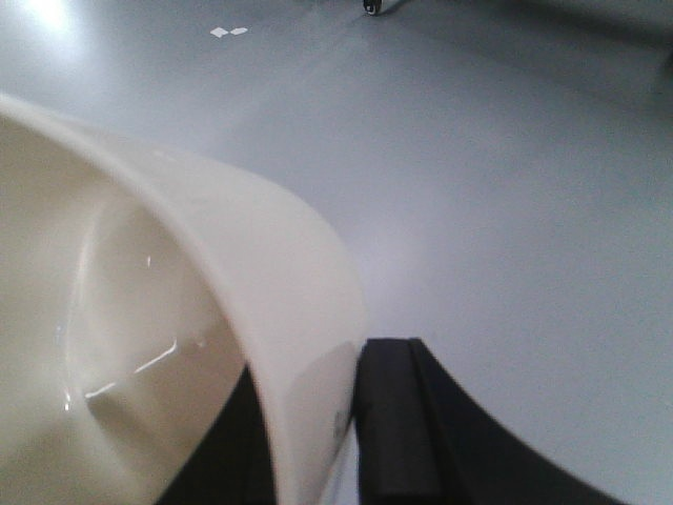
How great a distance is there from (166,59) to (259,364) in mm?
2079

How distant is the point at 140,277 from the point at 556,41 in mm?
1896

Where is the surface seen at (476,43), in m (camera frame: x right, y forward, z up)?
(0.491, 1.801, 0.658)

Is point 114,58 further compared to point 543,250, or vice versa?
point 114,58

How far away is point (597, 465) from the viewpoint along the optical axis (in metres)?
0.93

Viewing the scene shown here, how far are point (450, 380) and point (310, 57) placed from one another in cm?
188.6

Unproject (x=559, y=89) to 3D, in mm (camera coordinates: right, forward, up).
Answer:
(688, 1593, 440)

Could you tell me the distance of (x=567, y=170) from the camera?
1.38m

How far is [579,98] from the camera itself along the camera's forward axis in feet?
5.11

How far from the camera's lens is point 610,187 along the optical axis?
52.23 inches

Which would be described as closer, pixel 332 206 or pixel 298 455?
pixel 298 455

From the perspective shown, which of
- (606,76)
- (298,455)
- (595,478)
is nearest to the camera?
(298,455)

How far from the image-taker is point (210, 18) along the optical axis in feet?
6.95

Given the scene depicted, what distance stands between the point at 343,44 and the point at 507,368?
1311 mm

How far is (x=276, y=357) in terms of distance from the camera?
10.1 cm

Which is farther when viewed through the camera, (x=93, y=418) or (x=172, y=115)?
(x=172, y=115)

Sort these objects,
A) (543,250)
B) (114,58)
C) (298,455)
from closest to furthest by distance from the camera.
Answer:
(298,455) → (543,250) → (114,58)

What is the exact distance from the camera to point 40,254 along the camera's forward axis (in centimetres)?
16.0

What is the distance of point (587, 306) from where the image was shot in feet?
3.69

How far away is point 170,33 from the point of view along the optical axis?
6.806 ft

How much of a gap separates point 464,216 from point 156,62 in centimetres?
132.2

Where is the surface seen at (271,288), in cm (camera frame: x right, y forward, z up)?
(-1.7, 14.0, -1.5)

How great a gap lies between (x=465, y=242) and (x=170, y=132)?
1.00 meters
